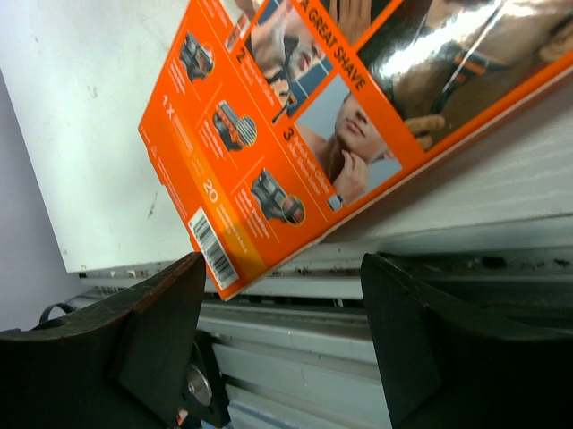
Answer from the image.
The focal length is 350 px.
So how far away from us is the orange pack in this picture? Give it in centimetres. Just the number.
10.9
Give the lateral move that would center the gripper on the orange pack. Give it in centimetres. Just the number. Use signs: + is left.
-0.6
